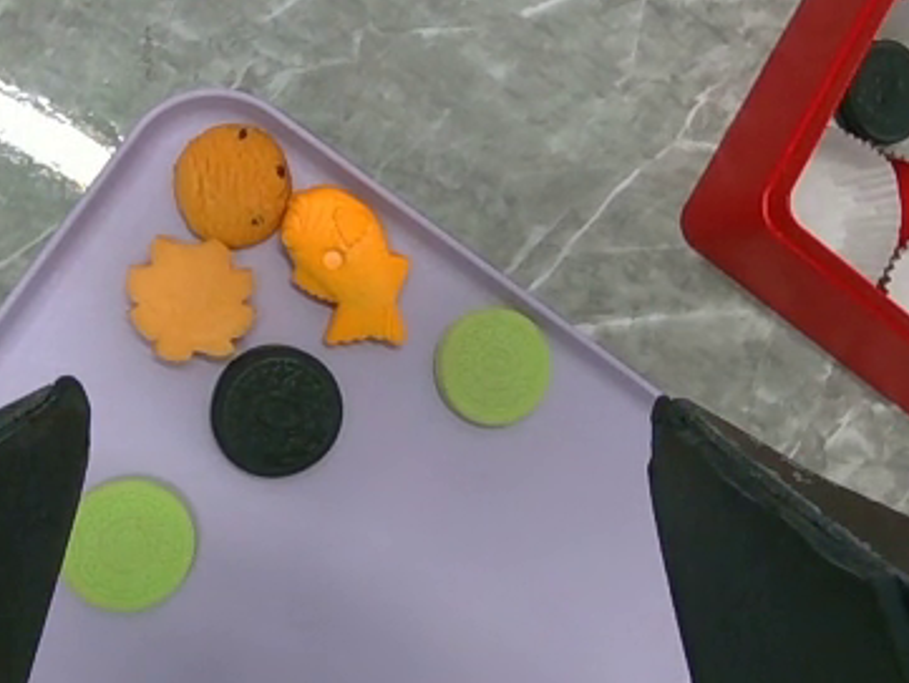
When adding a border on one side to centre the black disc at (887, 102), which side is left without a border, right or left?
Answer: Left.
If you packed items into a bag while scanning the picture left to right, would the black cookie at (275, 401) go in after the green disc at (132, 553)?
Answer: Yes.
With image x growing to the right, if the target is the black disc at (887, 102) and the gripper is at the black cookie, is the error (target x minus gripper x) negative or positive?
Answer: Positive.
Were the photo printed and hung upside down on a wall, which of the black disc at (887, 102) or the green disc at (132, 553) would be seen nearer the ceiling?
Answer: The green disc.
